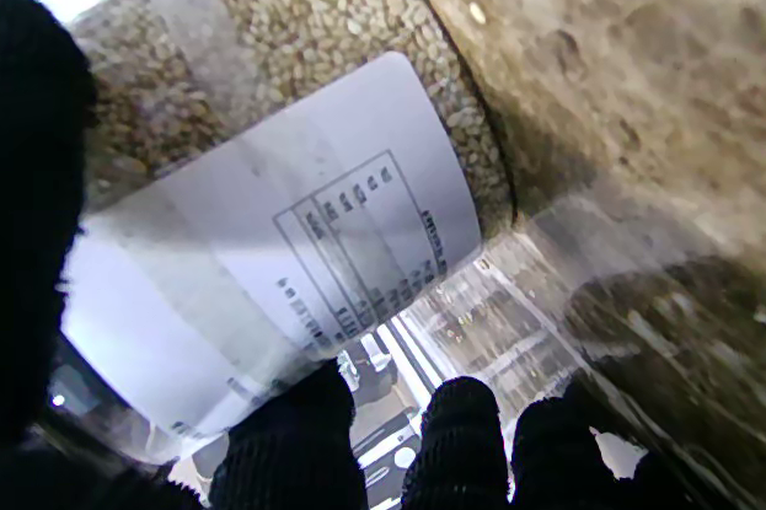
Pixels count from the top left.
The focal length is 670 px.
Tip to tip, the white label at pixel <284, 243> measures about 6.0cm.
